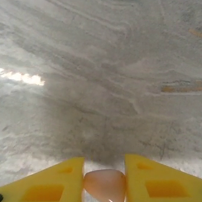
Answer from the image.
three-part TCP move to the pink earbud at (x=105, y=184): 0.0 cm to the right; 0.2 cm down; 0.6 cm back
